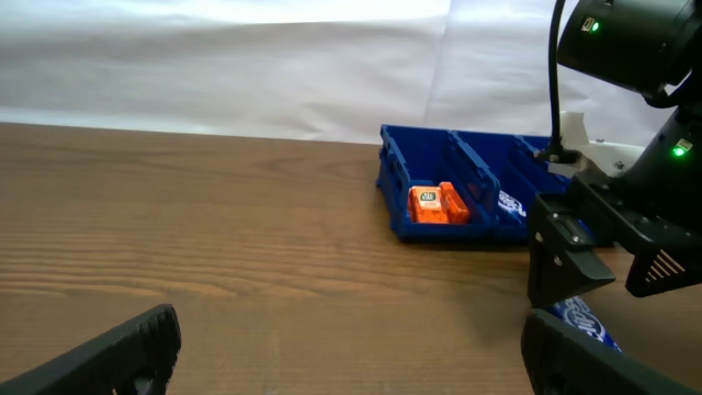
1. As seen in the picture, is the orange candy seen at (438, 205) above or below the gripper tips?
above
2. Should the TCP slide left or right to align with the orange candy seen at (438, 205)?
right
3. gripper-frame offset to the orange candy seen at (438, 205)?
right by 9.0 cm, down by 11.8 cm, forward by 30.1 cm
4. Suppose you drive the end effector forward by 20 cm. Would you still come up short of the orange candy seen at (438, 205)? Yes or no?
yes
